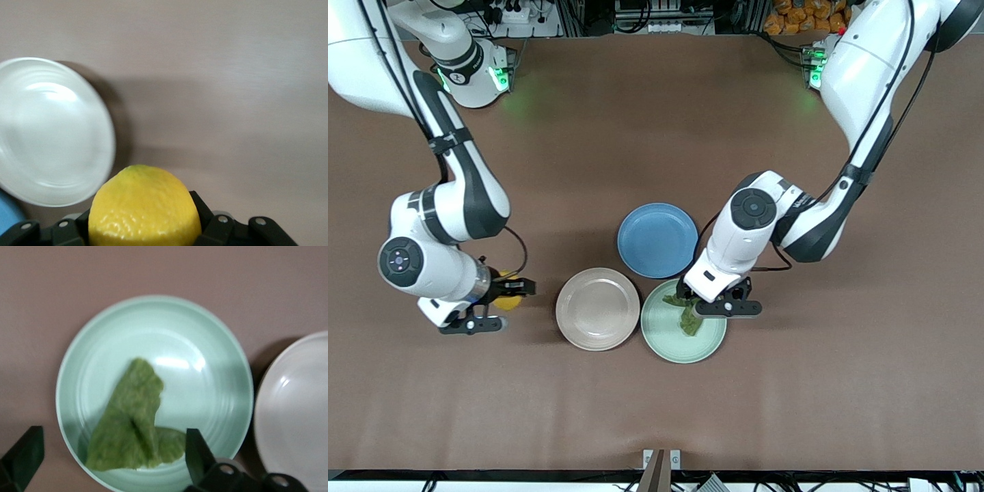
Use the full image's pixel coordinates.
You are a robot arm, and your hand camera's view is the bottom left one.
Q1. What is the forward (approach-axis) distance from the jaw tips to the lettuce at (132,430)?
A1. 7.0 centimeters

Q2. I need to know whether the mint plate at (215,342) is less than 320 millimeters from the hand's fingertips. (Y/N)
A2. Y

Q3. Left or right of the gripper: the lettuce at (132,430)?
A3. right

